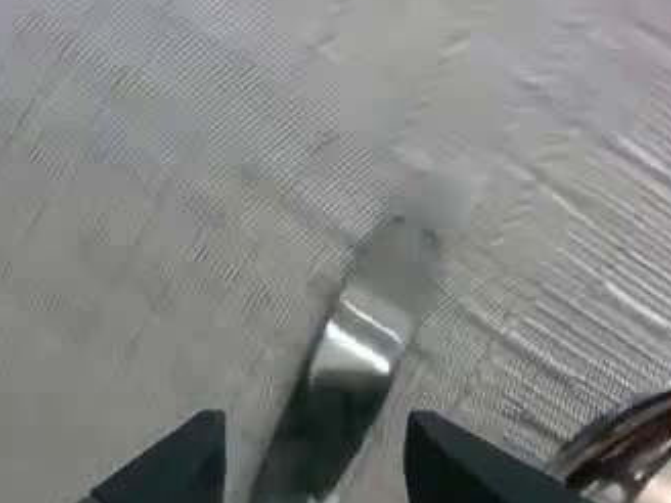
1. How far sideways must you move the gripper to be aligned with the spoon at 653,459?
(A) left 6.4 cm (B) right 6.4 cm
B
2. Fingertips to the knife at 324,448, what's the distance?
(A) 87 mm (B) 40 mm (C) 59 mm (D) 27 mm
B
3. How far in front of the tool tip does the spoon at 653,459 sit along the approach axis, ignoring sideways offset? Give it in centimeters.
1.6 cm
